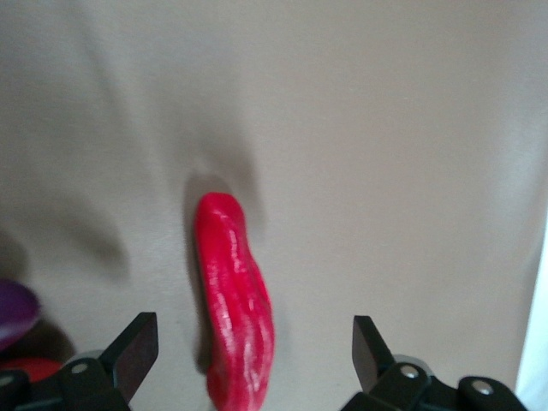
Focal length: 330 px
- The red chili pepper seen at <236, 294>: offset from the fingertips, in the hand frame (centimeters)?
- Left 1.1 centimetres, up 1.6 centimetres, forward 1.1 centimetres
